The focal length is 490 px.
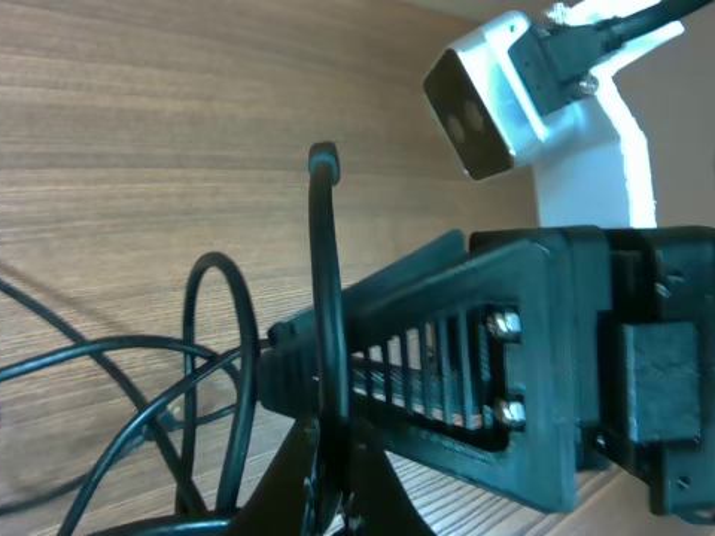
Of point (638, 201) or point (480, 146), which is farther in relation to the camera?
point (480, 146)

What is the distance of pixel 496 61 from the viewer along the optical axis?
13.5cm

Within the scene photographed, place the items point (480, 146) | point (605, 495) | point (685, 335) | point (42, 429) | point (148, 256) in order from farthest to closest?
point (605, 495)
point (148, 256)
point (42, 429)
point (480, 146)
point (685, 335)

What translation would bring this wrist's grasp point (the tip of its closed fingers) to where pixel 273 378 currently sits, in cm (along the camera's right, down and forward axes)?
(-1.7, -0.4, 3.4)

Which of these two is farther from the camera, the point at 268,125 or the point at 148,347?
the point at 268,125

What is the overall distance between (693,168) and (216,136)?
65.4 cm

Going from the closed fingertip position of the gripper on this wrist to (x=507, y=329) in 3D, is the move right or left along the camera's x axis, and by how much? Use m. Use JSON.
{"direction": "right", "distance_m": 0.040}

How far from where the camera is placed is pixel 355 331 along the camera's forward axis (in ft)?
0.408

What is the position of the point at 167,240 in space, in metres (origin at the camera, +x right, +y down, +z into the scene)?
(-0.147, -0.021, 0.366)

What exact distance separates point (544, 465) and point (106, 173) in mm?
355

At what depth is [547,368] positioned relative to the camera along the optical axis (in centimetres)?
11.1

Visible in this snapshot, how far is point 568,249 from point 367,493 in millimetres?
75

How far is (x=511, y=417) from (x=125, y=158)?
0.351 m

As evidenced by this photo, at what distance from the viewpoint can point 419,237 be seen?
522mm

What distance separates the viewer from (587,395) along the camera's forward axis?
0.378 ft

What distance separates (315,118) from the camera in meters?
0.485

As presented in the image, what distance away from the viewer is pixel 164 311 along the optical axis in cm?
35.0

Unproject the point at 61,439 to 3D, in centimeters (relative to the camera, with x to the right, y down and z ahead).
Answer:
(-18.6, 10.8, 29.3)

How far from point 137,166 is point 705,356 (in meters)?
0.373

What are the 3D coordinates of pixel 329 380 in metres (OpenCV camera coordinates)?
(-0.005, 0.022, 0.094)

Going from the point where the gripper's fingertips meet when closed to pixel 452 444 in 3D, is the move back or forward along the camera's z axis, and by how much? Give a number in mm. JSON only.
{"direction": "forward", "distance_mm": 25}

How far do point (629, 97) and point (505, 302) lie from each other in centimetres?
78.4

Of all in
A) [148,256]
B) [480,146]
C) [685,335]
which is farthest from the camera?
[148,256]

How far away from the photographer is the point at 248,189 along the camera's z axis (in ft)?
1.373

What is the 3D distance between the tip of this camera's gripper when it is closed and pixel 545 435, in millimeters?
52

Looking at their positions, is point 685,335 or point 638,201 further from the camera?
point 638,201

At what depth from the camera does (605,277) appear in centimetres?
11.4
